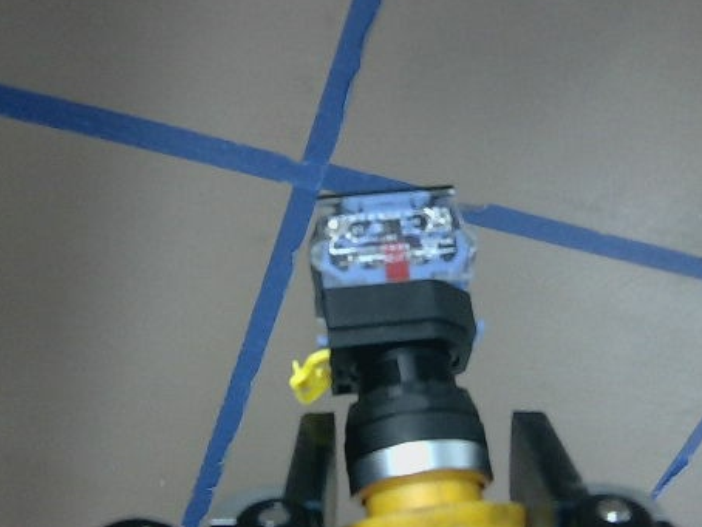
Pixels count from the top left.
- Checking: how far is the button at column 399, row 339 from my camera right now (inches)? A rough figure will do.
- 6 inches
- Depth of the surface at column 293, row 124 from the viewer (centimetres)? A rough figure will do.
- 24 centimetres
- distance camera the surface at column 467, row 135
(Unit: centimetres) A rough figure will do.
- 26 centimetres
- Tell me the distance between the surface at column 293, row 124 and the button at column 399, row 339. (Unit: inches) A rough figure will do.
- 5 inches
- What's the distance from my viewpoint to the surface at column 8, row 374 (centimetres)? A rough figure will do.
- 27 centimetres
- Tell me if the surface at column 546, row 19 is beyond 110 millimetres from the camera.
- yes
